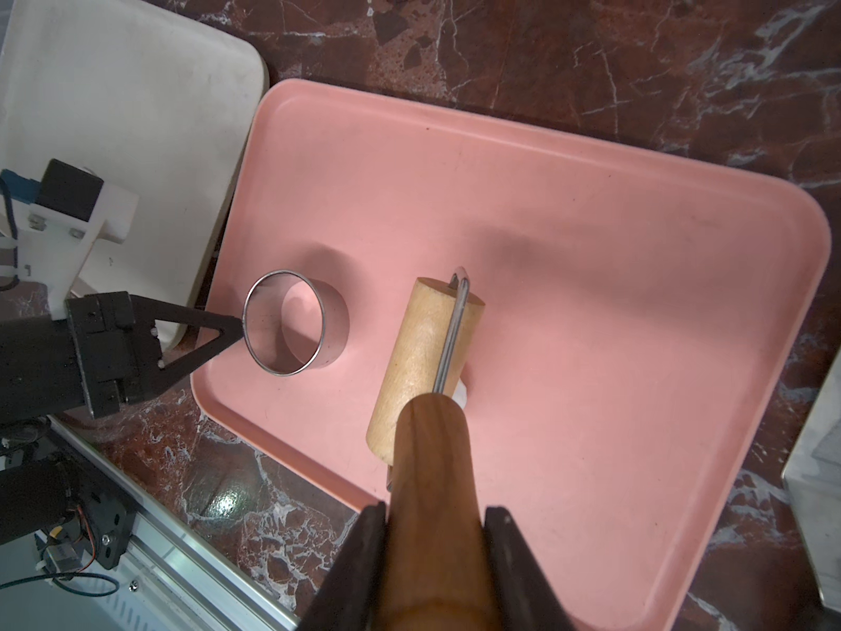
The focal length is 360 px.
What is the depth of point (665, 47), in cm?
20.9
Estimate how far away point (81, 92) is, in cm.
37.0
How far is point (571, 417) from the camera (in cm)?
22.3
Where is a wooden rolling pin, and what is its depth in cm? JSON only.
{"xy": [410, 373], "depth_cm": 17.7}
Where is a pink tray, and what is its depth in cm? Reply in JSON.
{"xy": [645, 264], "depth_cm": 21.0}
